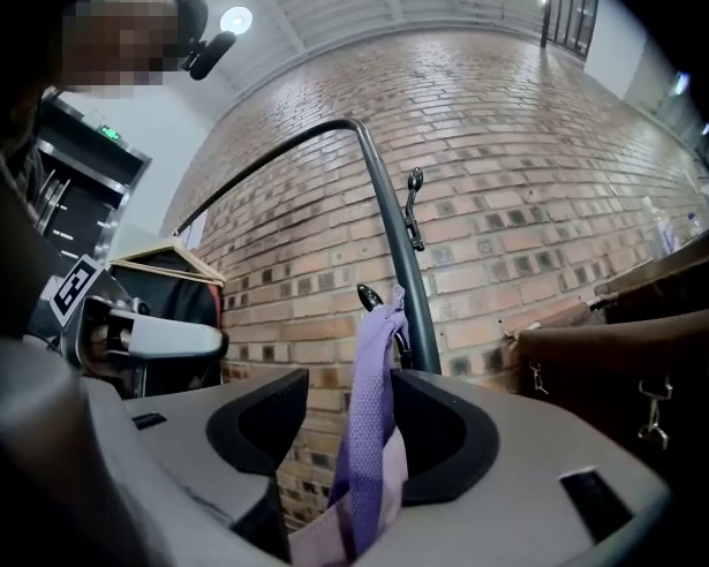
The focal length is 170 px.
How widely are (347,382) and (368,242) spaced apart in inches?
13.91

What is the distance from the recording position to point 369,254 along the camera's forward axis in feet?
1.444

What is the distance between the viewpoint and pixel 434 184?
0.430 metres

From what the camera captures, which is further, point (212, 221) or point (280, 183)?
point (212, 221)

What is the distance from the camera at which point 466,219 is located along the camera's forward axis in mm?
382

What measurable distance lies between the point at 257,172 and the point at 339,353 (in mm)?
952

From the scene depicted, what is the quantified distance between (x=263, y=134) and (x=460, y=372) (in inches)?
63.32

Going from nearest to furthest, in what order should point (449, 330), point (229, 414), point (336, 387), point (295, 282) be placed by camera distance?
1. point (229, 414)
2. point (449, 330)
3. point (336, 387)
4. point (295, 282)

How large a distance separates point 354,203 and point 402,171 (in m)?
0.183

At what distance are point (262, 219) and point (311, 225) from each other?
261 mm

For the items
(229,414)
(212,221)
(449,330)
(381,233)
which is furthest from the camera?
(212,221)

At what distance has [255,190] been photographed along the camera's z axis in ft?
2.307

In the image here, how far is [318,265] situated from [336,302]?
12.0 cm

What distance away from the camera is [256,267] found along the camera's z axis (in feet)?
1.857

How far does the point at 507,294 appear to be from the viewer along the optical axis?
0.318m

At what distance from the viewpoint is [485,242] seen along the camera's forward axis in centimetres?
35.6

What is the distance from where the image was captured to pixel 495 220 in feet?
1.172

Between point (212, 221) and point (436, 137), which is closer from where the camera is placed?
point (436, 137)

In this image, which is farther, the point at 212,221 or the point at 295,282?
the point at 212,221

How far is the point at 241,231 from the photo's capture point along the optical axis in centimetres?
65.6

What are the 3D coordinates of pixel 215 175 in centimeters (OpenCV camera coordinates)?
(-108.9, -84.9, 100.8)

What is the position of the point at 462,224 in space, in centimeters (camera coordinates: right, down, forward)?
(27.0, -14.7, 38.3)

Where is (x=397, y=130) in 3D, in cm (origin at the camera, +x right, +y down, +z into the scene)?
(16.5, -57.6, 52.4)
